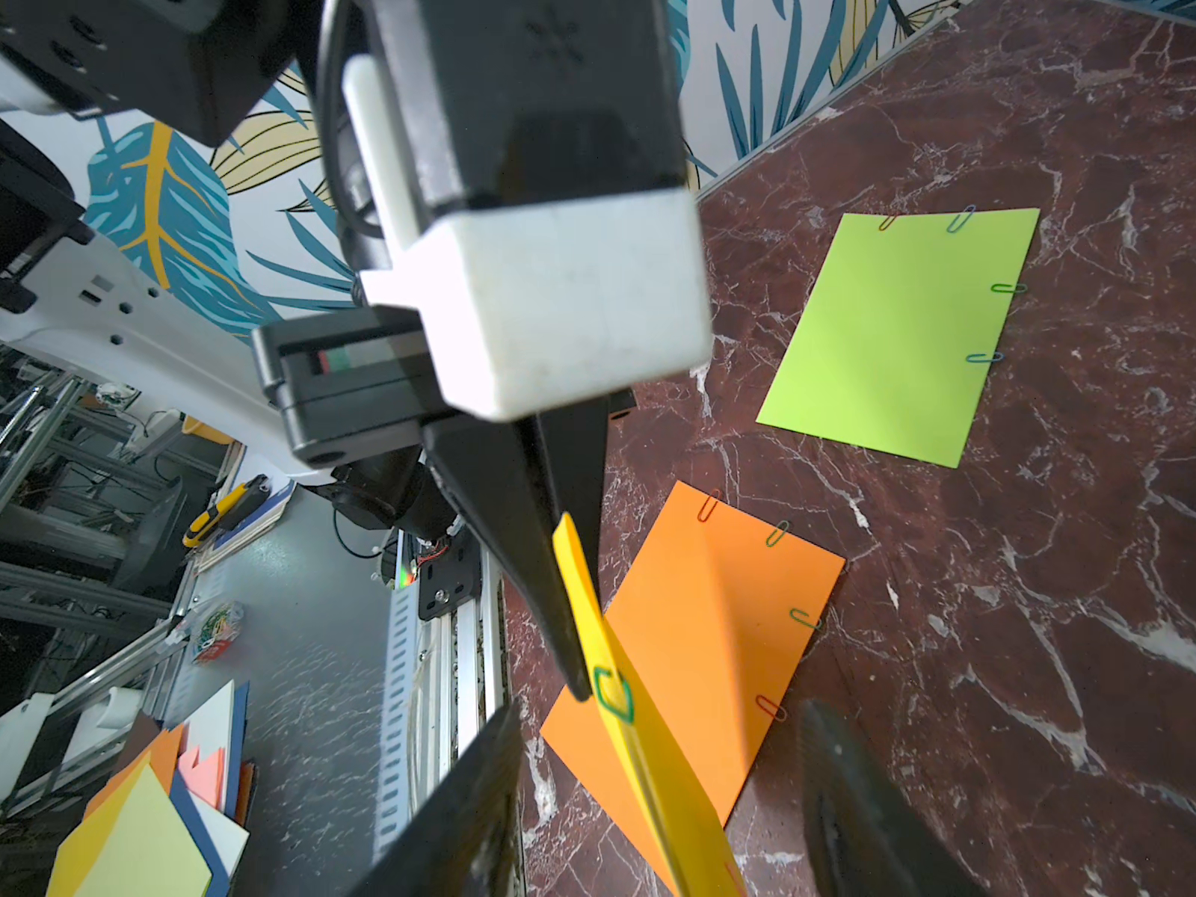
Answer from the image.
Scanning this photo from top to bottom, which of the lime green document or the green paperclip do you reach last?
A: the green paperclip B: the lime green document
A
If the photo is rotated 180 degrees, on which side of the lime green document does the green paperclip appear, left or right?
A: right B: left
A
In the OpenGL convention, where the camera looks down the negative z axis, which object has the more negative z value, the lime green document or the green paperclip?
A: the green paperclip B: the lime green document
B
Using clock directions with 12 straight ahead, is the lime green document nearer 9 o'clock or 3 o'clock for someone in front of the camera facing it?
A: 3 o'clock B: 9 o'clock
B
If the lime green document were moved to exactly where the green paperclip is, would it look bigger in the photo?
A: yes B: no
A
